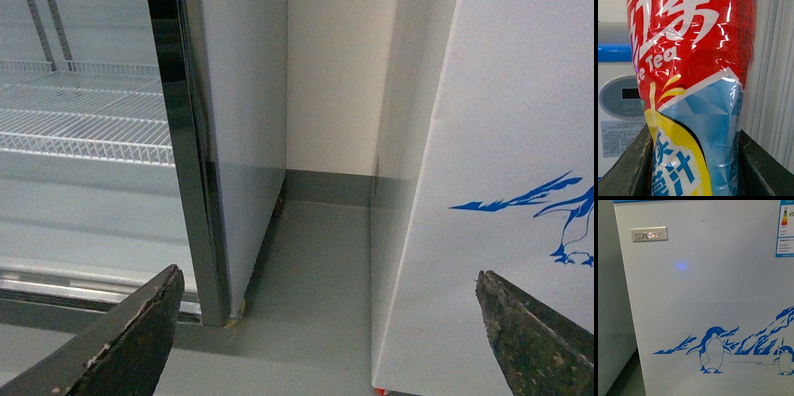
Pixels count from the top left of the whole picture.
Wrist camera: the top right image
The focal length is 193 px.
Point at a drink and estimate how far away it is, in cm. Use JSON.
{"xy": [692, 85], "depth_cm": 6.6}
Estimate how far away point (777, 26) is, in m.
0.614
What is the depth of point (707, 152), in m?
0.065
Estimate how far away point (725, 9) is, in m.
0.069
